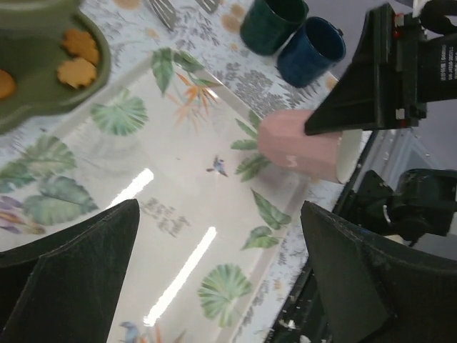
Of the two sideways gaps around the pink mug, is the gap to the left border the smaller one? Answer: No
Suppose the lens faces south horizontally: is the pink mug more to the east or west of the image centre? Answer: West
